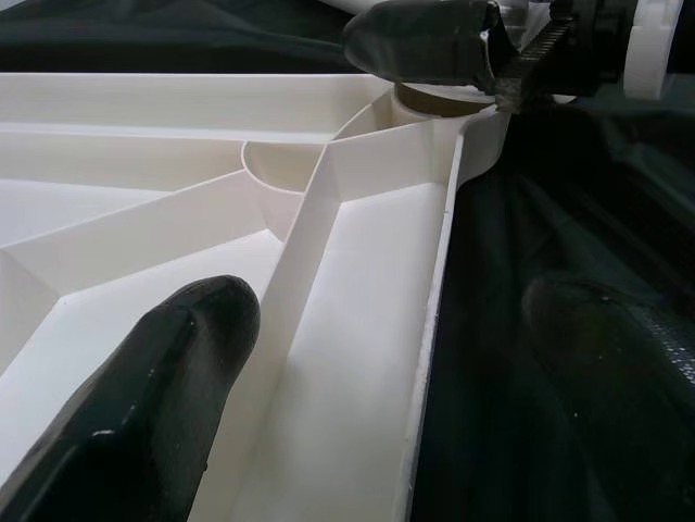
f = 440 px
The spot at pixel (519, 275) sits 0.16 metres from the camera.
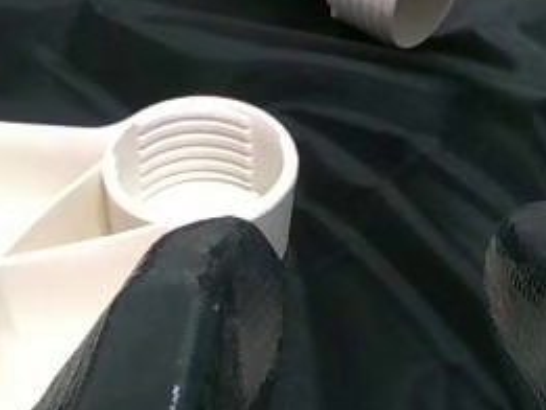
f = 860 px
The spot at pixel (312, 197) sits 0.27 metres from the camera.
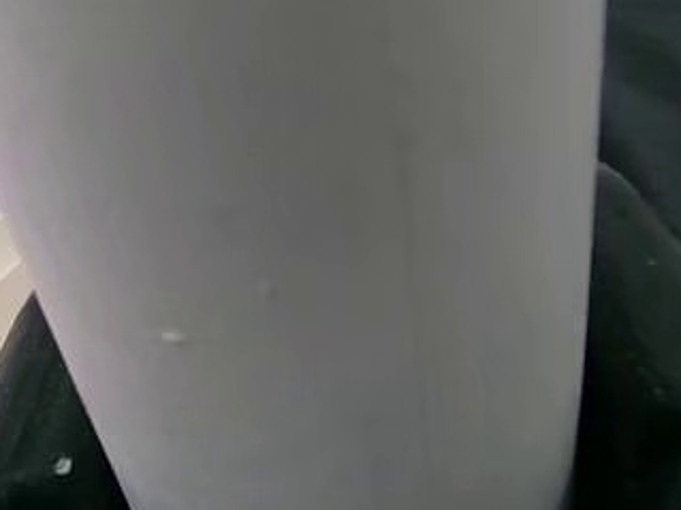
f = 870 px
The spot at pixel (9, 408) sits 0.06 metres from the camera.
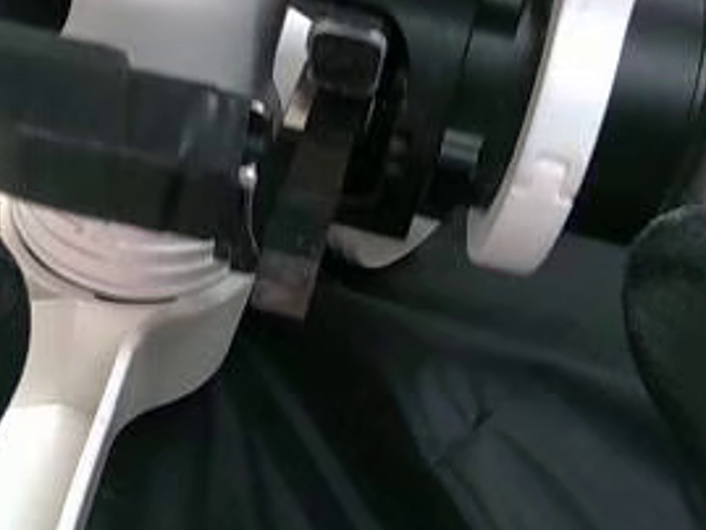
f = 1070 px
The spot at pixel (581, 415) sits 0.25 metres from the camera.
